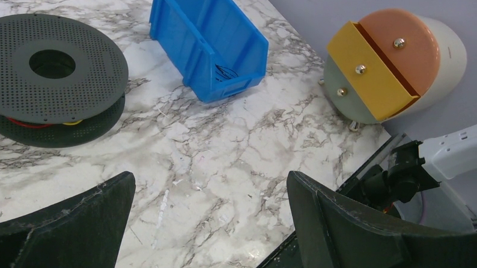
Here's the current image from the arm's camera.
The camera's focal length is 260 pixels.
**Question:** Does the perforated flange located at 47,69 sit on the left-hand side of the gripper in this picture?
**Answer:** Yes

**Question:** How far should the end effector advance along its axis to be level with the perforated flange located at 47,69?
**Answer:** 9.6 inches

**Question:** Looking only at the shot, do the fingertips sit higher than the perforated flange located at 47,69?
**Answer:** No

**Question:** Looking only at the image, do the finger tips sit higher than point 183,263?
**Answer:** Yes

